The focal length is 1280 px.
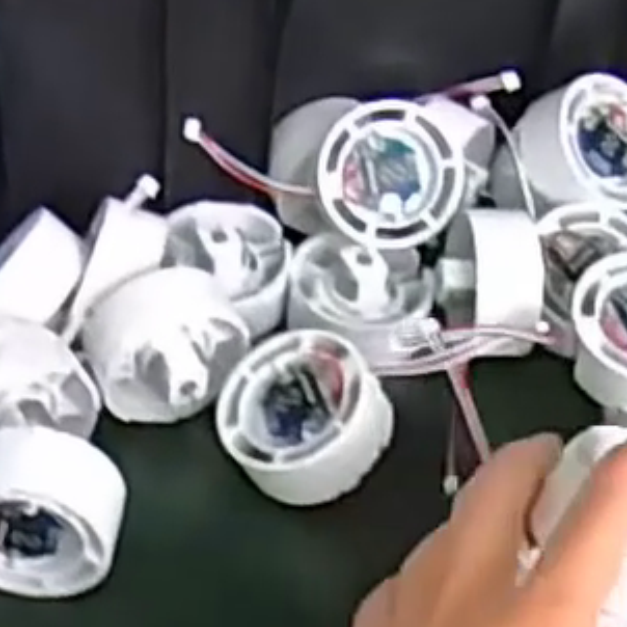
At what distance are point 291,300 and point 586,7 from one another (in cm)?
19.1

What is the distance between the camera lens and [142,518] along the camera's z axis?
18.54 inches

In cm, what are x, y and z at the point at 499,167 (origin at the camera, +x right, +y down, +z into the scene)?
(7.7, -6.1, 54.1)

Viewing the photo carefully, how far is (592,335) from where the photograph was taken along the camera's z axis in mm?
442

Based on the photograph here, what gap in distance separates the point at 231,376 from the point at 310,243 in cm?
7.8

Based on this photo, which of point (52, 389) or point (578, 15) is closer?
point (52, 389)

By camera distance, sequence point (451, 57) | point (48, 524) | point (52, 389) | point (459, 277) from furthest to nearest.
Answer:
point (451, 57)
point (459, 277)
point (52, 389)
point (48, 524)

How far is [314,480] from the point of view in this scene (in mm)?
422

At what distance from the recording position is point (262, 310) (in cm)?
48.9

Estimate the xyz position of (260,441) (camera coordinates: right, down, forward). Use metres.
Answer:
(-0.018, 0.043, 0.435)

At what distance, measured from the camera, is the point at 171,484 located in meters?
0.47

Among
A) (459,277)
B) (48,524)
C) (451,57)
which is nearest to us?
(48,524)

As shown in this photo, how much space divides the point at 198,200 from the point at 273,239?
0.111 ft

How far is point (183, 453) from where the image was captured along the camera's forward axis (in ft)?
1.56

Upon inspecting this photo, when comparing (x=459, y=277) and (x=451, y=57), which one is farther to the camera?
(x=451, y=57)

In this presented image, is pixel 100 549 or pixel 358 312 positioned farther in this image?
pixel 358 312

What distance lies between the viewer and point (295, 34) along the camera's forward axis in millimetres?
532

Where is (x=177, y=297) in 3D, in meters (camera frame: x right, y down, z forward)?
(-0.047, -0.005, 0.446)

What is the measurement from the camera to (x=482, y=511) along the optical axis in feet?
1.24

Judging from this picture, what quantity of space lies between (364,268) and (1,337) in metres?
0.14

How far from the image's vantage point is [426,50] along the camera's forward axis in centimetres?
54.3

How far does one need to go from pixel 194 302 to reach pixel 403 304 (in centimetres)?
9.0

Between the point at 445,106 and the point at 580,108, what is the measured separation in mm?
53
